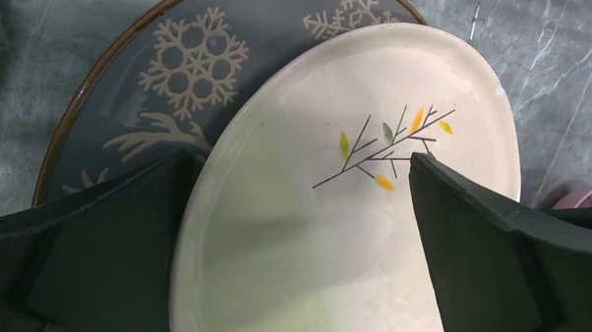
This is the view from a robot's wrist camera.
### Where the cream plate located at (300,252) is the reference, is the grey reindeer plate located at (171,82) right or left of it in the photo?
a: right
b: left
b

### In this photo, which way must the cream plate located at (300,252) travel vertically to reach the grey reindeer plate located at (171,82): up or down?
a: up
b: down
a

